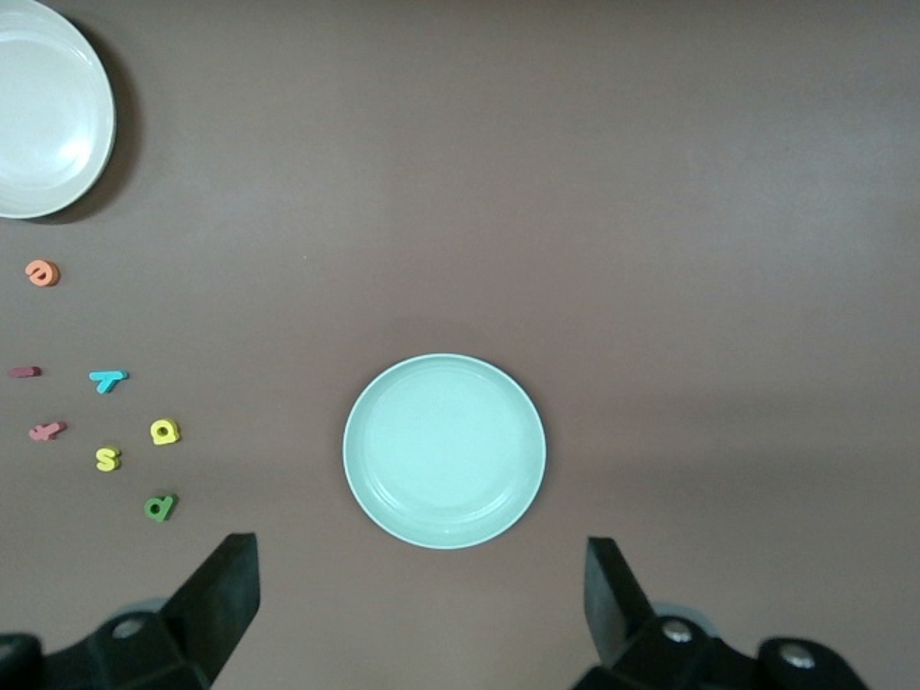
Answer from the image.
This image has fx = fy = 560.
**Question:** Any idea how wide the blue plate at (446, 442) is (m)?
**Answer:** Probably around 0.199 meters.

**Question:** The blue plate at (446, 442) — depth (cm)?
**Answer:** 56.2 centimeters from the camera.

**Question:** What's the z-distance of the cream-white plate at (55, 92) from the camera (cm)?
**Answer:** The camera is 53.0 centimeters from the cream-white plate at (55, 92).

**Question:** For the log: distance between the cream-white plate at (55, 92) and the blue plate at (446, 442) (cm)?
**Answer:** They're about 50.7 centimeters apart.

